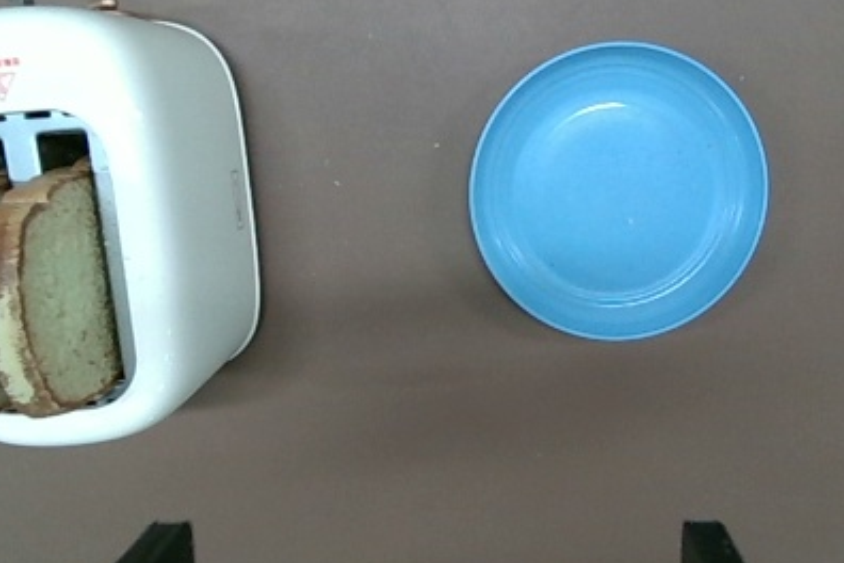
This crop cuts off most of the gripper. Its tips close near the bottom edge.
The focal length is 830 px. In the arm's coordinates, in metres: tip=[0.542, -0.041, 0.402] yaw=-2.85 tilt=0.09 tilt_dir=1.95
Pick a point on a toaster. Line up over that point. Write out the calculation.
Toaster: pixel (177, 197)
Where the gripper would land: (473, 215)
Offset right in the image: about -0.150 m
Offset up in the image: about 0.032 m
Image right, in the arm's axes = (cos(yaw), sin(yaw)) = (cos(-2.85), sin(-2.85)) = (-0.958, -0.287)
Image up, in the arm's axes = (-sin(yaw), cos(yaw)) = (0.287, -0.958)
Move = offset right * image right + offset up * image up = -0.150 * (-0.958, -0.287) + 0.032 * (0.287, -0.958) = (0.153, 0.012) m
New position = tip + move = (0.542, -0.041) + (0.153, 0.012) = (0.695, -0.029) m
Distance to move = sqrt(0.153^2 + 0.012^2) = 0.153 m
Lined up to begin with (within 0.02 m)? 0.153 >= 0.02, so no
